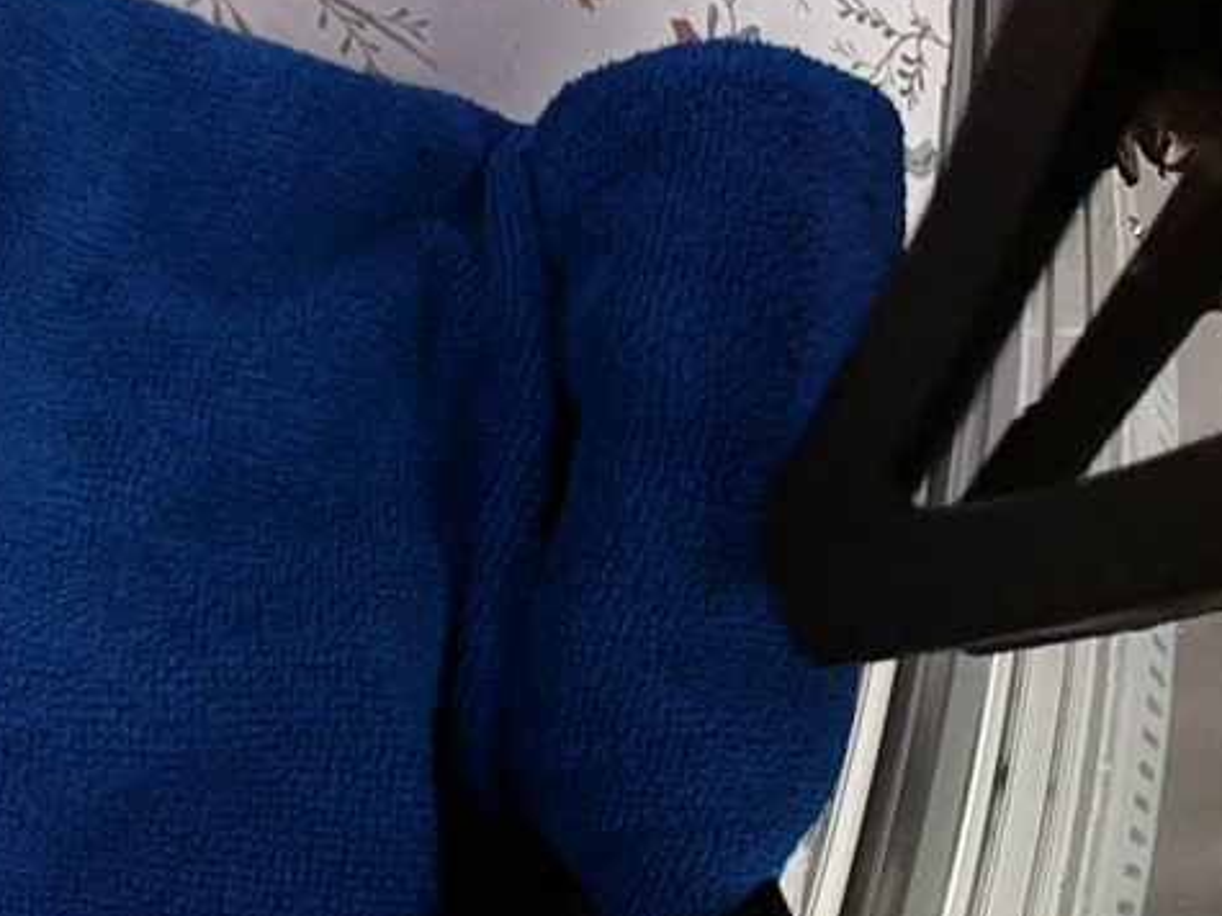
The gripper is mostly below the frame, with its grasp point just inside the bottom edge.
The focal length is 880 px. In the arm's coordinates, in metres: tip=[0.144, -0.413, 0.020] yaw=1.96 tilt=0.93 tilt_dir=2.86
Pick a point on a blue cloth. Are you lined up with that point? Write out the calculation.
Blue cloth: pixel (294, 397)
Going straight down, the gripper lands at: (658, 891)
Offset right in the image ≈ -0.043 m
Offset up in the image ≈ 0.052 m
Image right, in the arm's axes = (cos(yaw), sin(yaw)) = (cos(1.96), sin(1.96)) = (-0.379, 0.925)
Image up, in the arm's axes = (-sin(yaw), cos(yaw)) = (-0.925, -0.379)
Move = offset right * image right + offset up * image up = -0.043 * (-0.379, 0.925) + 0.052 * (-0.925, -0.379) = (-0.032, -0.059) m
New position = tip + move = (0.144, -0.413) + (-0.032, -0.059) = (0.112, -0.472) m
Distance to move = sqrt((-0.032)^2 + (-0.059)^2) = 0.067 m
Lined up (within 0.02 m)? 0.067 >= 0.02, so no
